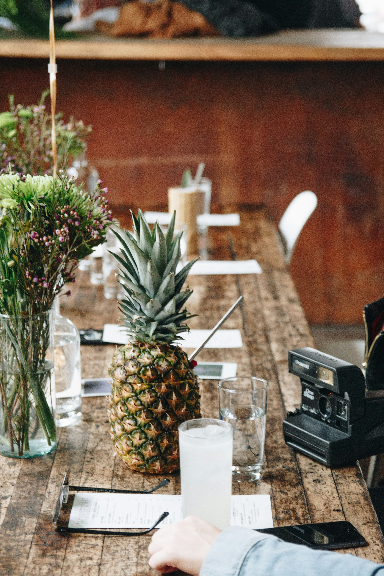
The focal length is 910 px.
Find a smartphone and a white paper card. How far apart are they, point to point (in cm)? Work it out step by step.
Smartphone: pixel (320, 536), depth ≈ 98.9 cm
White paper card: pixel (154, 508), depth ≈ 103.8 cm
Offset across the image ≈ 18.3 cm
Depth offset = 103.8 - 98.9 = 4.9 cm
Total distance = sqrt(offset across the image^2 + depth offset^2) = sqrt(18.3^2 + 4.9^2) = 18.9 cm
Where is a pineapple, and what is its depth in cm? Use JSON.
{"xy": [152, 353], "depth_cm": 108.6}
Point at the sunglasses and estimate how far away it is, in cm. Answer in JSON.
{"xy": [86, 488], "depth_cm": 106.9}
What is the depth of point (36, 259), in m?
1.069
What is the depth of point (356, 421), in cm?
113.0
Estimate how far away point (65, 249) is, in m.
1.088
